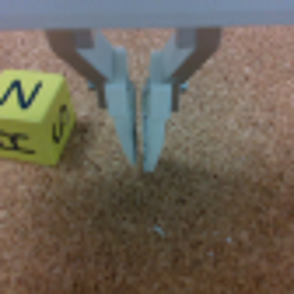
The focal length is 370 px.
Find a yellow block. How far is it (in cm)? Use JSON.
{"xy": [29, 113], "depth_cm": 17.4}
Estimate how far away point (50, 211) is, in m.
0.18
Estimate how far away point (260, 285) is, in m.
0.15
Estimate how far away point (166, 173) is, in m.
0.19
